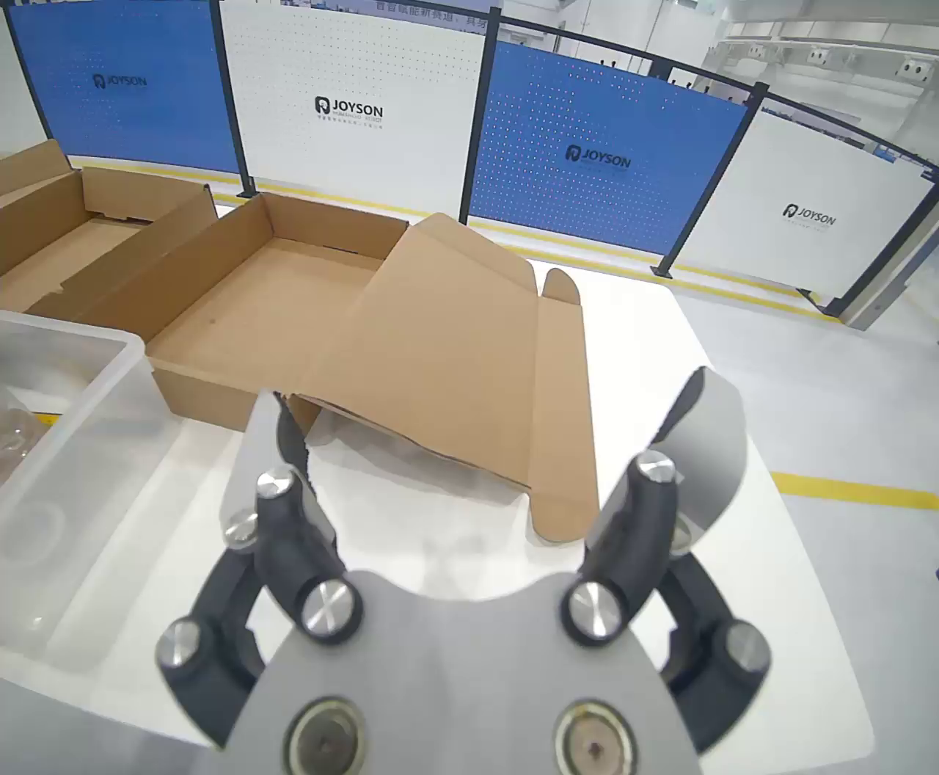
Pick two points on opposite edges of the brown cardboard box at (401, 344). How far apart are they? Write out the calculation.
Physical span ≈ 48.1 cm
Opposite edges: (152, 260), (589, 409)
Apparent span = √((589 - 152)² + (409 - 260)²) = 462 px
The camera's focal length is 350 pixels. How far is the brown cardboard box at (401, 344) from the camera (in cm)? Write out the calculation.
Distance from the camera = focal length · physical span / apparent span = 350 · 48.1 / 462 = 36.4 cm
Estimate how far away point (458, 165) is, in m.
2.185
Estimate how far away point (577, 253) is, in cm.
242.9
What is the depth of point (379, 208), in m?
2.407
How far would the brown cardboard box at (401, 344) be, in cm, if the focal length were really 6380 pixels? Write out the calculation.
Distance from the camera = focal length · physical span / apparent span = 6380 · 48.1 / 462 = 664.2 cm
